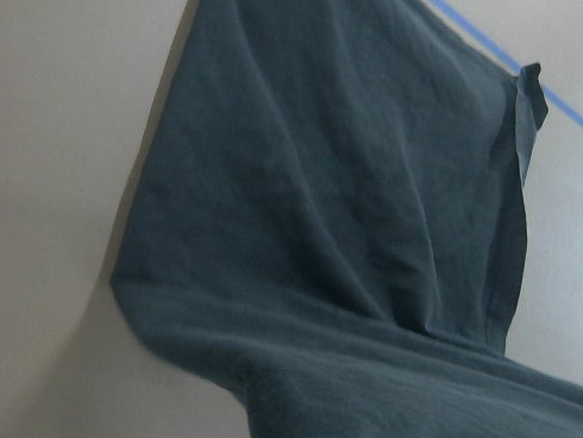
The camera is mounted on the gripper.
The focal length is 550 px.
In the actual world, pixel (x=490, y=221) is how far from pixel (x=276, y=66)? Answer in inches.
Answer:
About 9.5 in.
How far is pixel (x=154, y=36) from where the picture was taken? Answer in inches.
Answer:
About 13.3 in.
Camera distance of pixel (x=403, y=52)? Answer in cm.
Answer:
About 43.7 cm.
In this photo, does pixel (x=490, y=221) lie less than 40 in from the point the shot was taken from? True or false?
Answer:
True.
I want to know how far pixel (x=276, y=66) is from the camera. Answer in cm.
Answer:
About 37.4 cm.
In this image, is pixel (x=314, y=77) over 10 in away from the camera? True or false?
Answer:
True.
